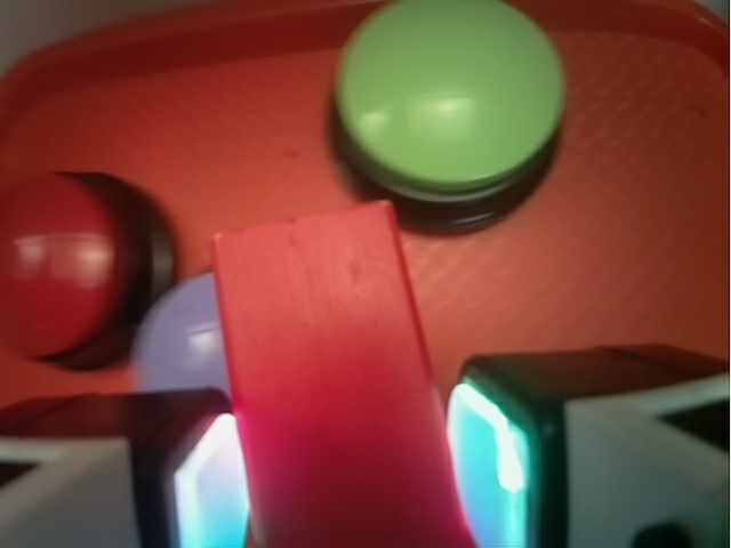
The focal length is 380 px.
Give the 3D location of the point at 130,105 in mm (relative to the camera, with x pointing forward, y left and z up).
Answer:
(179, 107, 86)

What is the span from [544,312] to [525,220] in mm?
37

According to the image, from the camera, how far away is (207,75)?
175 millimetres

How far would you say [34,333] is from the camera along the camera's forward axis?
0.138 m

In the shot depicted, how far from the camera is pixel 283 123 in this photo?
0.167 meters

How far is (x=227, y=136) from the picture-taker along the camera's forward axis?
0.557ft

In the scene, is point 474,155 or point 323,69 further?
point 323,69

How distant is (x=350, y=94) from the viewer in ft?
0.424

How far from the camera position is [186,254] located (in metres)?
0.166

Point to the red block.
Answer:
[326, 378]

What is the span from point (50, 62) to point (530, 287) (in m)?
0.268

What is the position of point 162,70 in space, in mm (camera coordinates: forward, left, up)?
(178, 91, 103)

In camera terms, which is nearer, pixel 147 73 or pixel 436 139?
pixel 436 139

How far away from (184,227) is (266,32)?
98mm

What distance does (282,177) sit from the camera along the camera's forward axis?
164mm

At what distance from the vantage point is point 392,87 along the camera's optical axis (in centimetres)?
12.6

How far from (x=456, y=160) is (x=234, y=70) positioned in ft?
0.388

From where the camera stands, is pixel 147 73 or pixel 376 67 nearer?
pixel 376 67
